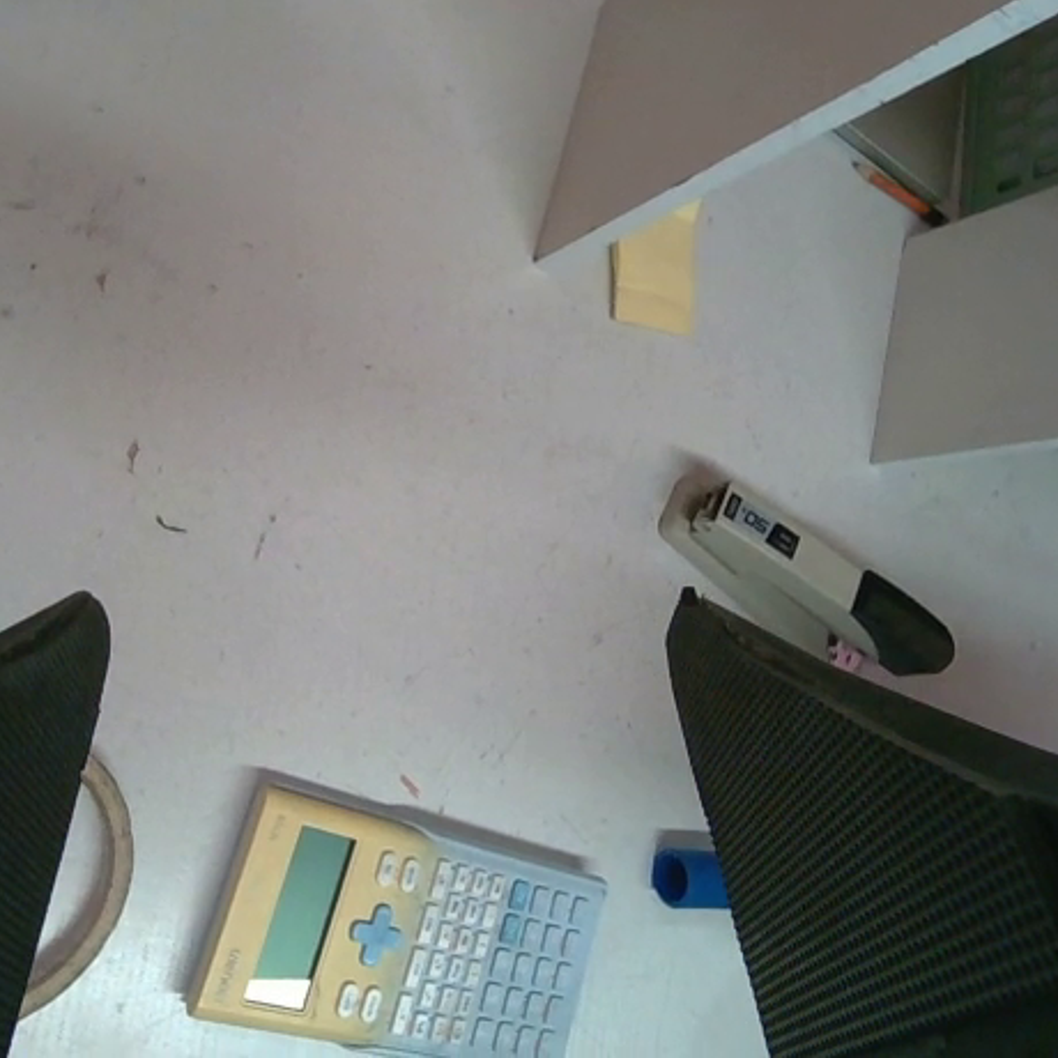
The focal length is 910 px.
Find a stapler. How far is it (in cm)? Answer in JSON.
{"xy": [817, 599], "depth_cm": 41.6}
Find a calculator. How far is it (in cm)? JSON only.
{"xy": [378, 932], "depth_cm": 32.8}
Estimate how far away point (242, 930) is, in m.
0.308
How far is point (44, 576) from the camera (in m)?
0.301
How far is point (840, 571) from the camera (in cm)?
41.7
